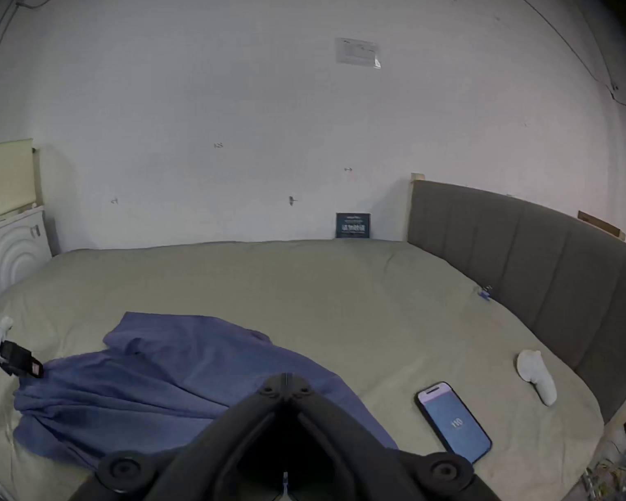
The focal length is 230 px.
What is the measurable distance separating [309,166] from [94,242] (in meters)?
1.347

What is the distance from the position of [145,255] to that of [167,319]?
631mm

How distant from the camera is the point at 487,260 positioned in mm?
569

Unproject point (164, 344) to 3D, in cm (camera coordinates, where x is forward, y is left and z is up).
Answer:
(35.9, 28.4, -17.8)

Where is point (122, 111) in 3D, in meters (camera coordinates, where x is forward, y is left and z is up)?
(0.814, 0.970, 0.781)

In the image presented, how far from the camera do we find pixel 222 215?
108.0 centimetres

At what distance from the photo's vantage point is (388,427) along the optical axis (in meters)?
0.254

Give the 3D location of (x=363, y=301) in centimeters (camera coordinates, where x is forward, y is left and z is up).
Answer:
(56.4, -12.8, -12.4)

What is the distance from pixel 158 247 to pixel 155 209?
0.214m

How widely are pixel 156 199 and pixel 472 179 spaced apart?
1.783 metres

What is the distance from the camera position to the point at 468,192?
672 mm

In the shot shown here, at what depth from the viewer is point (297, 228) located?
1153 mm

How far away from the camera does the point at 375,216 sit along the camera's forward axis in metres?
1.183

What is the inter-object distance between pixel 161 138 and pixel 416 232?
1.309 meters

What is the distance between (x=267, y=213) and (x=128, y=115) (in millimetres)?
952

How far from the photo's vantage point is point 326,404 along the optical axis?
7.5cm

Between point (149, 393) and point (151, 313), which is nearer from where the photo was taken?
point (149, 393)

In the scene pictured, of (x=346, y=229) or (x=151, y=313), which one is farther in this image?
(x=346, y=229)

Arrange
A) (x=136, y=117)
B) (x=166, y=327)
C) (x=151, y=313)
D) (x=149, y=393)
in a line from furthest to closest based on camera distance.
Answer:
(x=136, y=117), (x=151, y=313), (x=166, y=327), (x=149, y=393)

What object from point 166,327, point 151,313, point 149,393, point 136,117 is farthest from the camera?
point 136,117

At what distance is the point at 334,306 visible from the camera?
1.778 ft

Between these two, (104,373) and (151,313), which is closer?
(104,373)

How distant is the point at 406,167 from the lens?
3.663 feet
